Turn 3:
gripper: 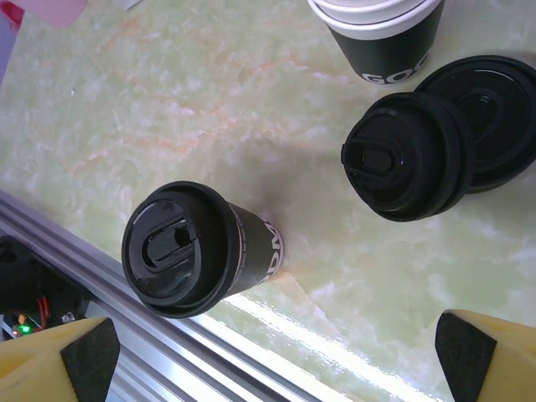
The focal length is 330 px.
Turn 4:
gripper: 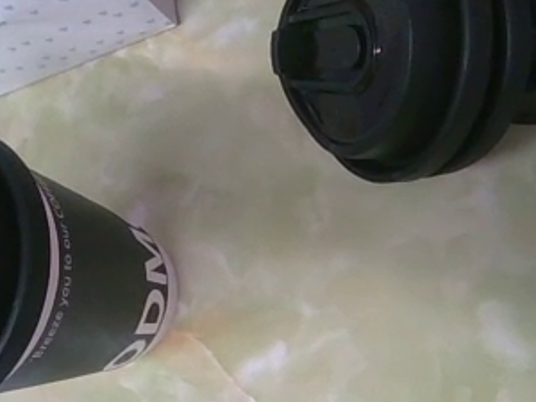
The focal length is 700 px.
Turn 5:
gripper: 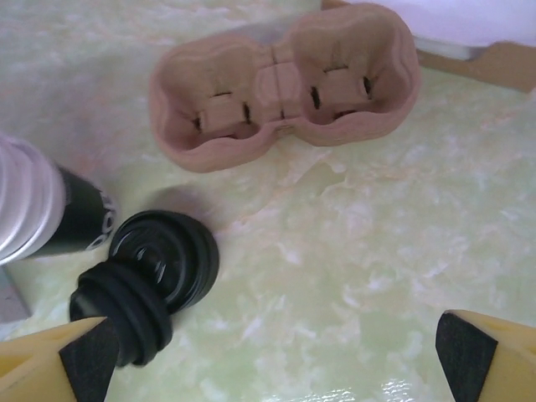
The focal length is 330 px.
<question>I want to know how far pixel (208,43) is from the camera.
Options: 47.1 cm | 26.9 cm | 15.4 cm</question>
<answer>26.9 cm</answer>
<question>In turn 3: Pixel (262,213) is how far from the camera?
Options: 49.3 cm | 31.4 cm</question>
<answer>31.4 cm</answer>
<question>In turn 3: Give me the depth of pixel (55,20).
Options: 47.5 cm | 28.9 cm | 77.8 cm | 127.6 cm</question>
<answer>47.5 cm</answer>
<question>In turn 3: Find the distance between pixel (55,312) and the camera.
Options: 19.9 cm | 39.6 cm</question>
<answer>39.6 cm</answer>
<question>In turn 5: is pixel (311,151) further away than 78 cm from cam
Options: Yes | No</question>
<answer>No</answer>
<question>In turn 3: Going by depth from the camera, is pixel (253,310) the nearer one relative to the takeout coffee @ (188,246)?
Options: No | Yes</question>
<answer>No</answer>
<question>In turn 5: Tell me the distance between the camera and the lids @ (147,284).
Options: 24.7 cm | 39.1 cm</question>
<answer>24.7 cm</answer>
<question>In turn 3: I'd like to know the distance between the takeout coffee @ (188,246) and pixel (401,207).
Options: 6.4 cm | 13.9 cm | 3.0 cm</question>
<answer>13.9 cm</answer>
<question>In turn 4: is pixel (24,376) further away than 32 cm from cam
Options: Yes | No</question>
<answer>No</answer>
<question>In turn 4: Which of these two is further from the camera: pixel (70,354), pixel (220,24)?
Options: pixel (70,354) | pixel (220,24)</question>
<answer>pixel (220,24)</answer>
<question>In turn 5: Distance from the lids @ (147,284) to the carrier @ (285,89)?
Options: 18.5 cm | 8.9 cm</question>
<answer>18.5 cm</answer>
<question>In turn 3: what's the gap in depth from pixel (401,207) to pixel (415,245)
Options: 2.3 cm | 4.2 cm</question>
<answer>4.2 cm</answer>
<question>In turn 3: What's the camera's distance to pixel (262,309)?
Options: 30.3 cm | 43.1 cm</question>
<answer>30.3 cm</answer>
